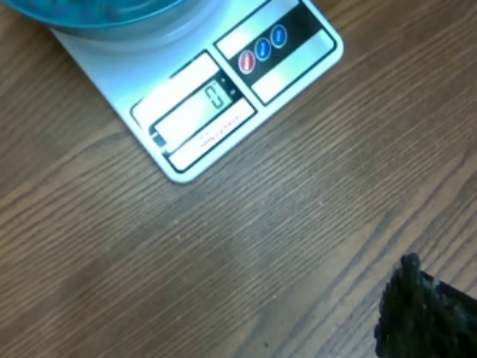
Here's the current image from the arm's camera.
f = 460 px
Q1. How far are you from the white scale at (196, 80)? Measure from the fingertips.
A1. 225 mm.

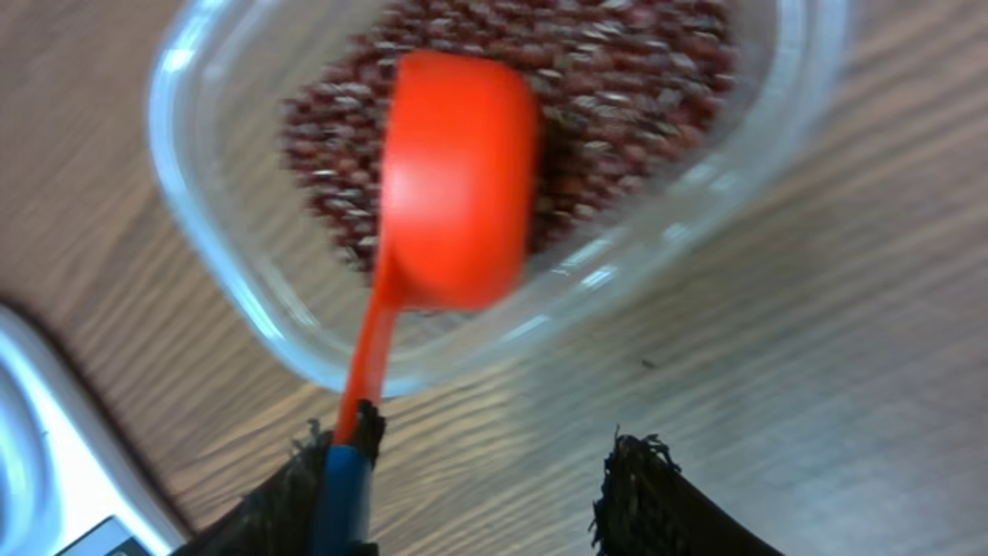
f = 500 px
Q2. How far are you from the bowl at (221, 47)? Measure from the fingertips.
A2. 125 mm.

